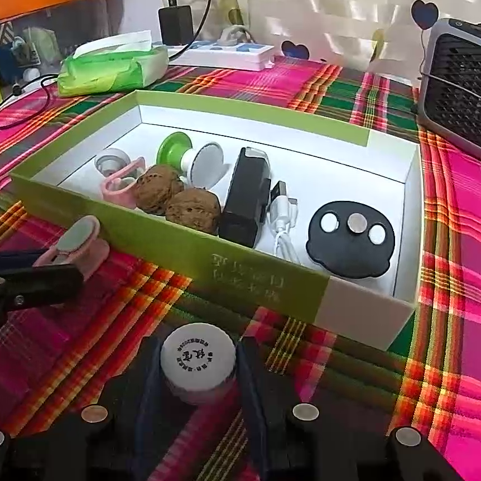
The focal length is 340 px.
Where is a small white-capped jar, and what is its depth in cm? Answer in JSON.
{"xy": [198, 361], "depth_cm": 11.6}
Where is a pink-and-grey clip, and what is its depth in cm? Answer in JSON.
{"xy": [80, 244], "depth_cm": 16.7}
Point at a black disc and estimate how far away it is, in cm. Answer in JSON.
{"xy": [352, 239], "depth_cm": 16.0}
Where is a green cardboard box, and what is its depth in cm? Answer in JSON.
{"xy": [169, 244], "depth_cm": 16.3}
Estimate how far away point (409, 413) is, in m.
0.12
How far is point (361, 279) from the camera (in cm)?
16.5
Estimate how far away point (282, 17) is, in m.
0.43
